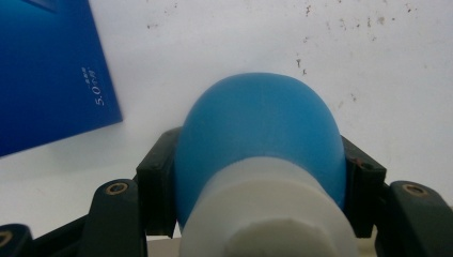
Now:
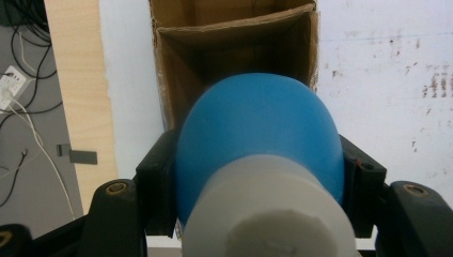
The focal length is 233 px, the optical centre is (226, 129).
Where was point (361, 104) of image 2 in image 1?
[210, 18]
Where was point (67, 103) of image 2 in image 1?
out of view
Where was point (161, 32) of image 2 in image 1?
out of view
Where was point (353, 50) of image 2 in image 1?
out of view
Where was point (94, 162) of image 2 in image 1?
out of view
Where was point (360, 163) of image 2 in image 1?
on the gripper
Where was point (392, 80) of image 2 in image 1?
out of view
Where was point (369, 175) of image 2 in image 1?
on the gripper
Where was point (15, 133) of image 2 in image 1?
out of view
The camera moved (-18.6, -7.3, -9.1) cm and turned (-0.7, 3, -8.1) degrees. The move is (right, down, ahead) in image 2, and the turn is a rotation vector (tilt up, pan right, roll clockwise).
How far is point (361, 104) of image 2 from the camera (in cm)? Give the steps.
Same point in image 1: (210, 18)
Lens distortion: small
With the camera's turn undone = (210, 18) rotated by (0.7, -3, 8.1) degrees = (214, 12)
Shift in x = 214 − 361 = -147 px
Pixels from centre = 214 − 226 = -12 px
Depth = (focal length × move right − pixels from centre × move ahead) ÷ shift = (233 × (-18.6) − (-12) × (-9.1)) ÷ (-147) = (-4333.8 − 109.2) ÷ (-147) = -4443 ÷ (-147) = 30.2 cm
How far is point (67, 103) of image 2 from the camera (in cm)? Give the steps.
Same point in image 1: out of view, so can't triangulate
Depth ≈ 35.4 cm
